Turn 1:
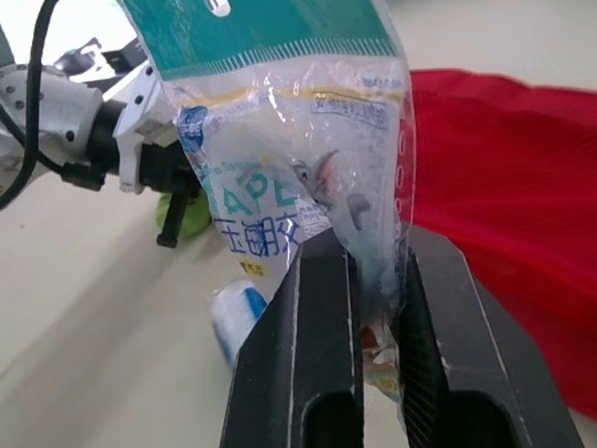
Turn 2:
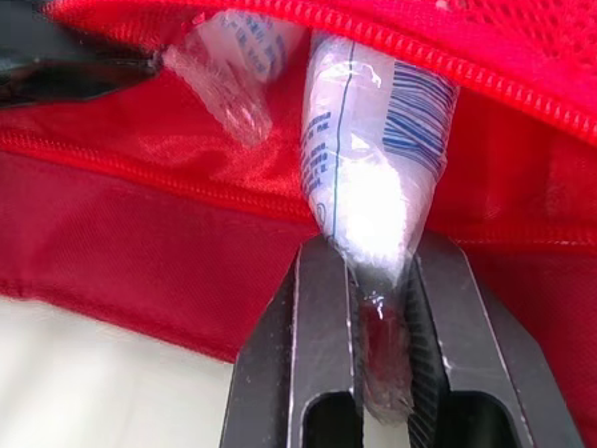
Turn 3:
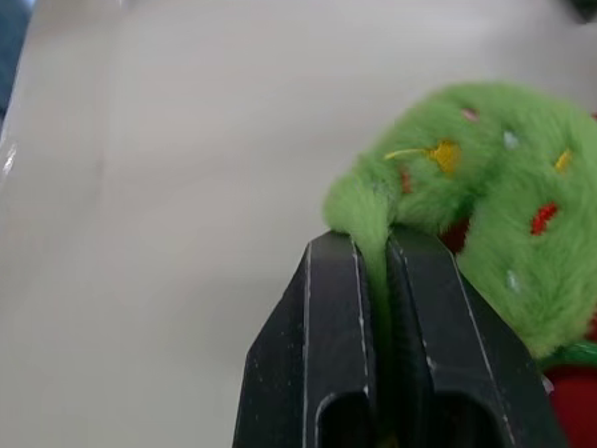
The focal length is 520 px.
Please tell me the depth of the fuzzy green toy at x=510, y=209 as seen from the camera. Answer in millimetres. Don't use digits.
eighty-four millimetres
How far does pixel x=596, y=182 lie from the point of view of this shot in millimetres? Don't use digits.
seventy-nine millimetres
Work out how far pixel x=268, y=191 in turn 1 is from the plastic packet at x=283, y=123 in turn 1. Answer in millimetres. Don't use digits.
seventeen millimetres
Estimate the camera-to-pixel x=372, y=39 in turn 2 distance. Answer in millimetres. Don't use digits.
seventy-six millimetres
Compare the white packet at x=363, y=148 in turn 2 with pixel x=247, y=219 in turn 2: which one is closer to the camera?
the white packet at x=363, y=148 in turn 2
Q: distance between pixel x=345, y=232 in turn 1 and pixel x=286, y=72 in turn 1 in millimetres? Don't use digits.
thirty-three millimetres
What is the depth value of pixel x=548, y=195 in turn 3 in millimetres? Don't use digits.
eighty-one millimetres
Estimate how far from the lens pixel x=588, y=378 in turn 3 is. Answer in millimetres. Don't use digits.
eighty-three millimetres
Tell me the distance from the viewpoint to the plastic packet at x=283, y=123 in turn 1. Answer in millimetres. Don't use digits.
ninety-three millimetres
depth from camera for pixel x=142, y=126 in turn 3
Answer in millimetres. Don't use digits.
one hundred forty-seven millimetres
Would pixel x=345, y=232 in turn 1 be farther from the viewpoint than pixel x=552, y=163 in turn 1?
no
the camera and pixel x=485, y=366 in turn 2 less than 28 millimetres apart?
no
